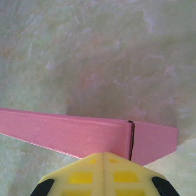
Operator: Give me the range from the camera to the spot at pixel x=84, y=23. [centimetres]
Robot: 30.4
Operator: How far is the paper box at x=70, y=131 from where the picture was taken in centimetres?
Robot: 12.1
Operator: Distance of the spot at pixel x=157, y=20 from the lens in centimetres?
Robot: 21.9
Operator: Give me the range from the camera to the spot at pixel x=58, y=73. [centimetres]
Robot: 33.5
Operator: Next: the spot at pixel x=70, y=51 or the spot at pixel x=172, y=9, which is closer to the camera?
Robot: spot at pixel x=172, y=9
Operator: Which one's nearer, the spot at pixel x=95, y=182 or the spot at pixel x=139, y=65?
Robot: spot at pixel x=95, y=182
